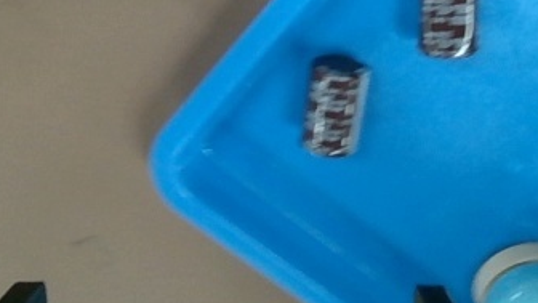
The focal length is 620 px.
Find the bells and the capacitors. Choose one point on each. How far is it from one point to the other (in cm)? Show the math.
Bells: pixel (533, 297), depth: about 33.9 cm
Capacitors: pixel (337, 106), depth: about 30.6 cm
Difference in the image plane: about 15.4 cm
Depth difference = 33.9 - 30.6 = 3.3 cm
Total distance = sqrt(difference in the image plane^2 + depth difference^2) = sqrt(15.4^2 + 3.3^2) = 15.7 cm
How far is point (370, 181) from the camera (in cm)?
35.5
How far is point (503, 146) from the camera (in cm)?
34.1
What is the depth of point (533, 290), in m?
0.340
